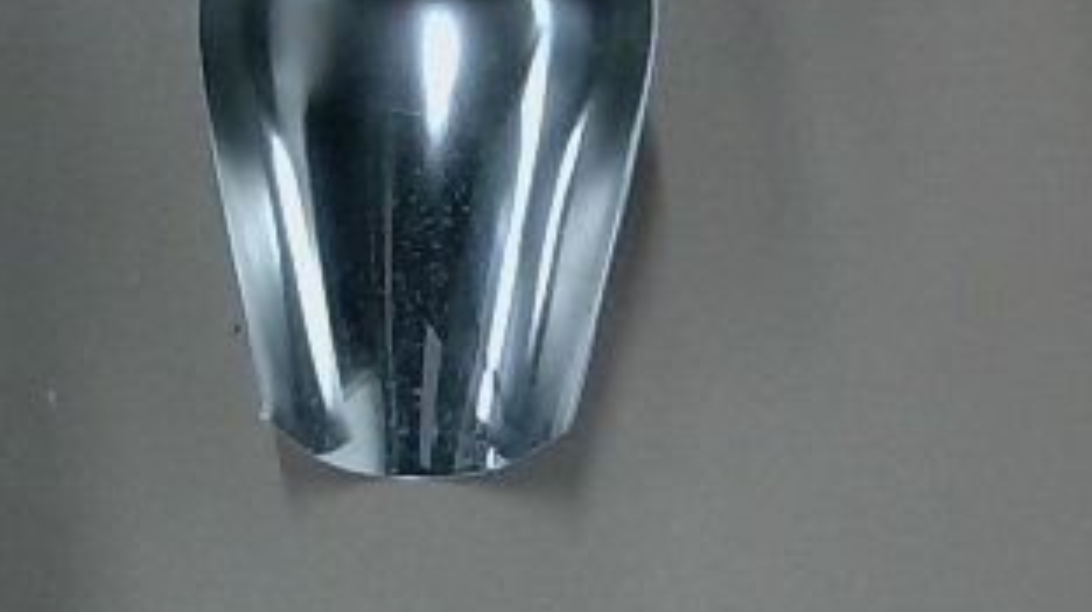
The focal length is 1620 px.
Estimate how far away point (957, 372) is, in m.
0.374
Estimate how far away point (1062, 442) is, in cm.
37.3
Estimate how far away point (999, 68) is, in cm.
37.5
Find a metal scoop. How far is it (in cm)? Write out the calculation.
Location: (428, 187)
Edges: (201, 34), (656, 34)
Size in pixels = 656 − 201 = 455 px
Real size ≈ 9.5 cm
Depth = focal length × real size ÷ size in pixels = 1620 × 9.5 ÷ 455 = 33.8 cm
